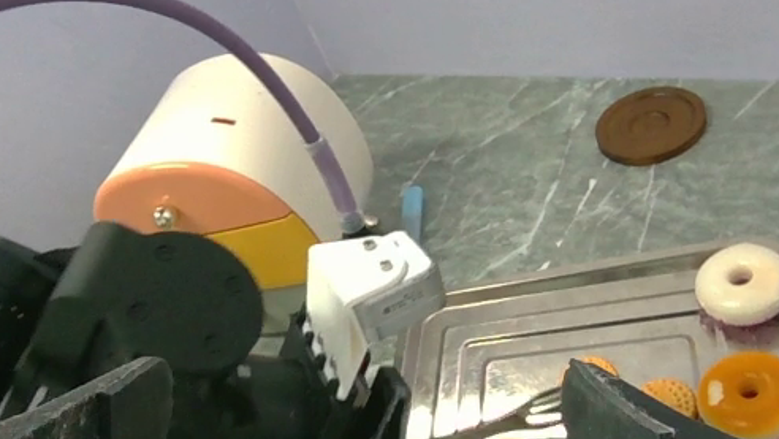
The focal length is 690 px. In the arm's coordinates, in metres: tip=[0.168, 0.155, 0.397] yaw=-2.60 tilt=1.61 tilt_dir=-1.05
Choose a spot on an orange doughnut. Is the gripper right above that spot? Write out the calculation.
Orange doughnut: pixel (754, 389)
Spot straight below the gripper: below the picture
Gap right in the picture ≈ 0.126 m
Gap up in the picture ≈ 0.189 m
Picture right, in the arm's axes = (cos(yaw), sin(yaw)) = (cos(-2.60), sin(-2.60)) = (-0.857, -0.516)
Picture up, in the arm's axes = (-sin(yaw), cos(yaw)) = (0.516, -0.857)
Move = gap right · picture right + gap up · picture up = 0.126 · (-0.857, -0.516) + 0.189 · (0.516, -0.857) = (-0.010, -0.227) m
Target = tip + move = (0.168, 0.155) + (-0.010, -0.227) = (0.158, -0.072) m
Length of the move = √((-0.010)² + (-0.227)²) = 0.227 m
Lined up (within 0.02 m)? 0.227 ≥ 0.02, so no
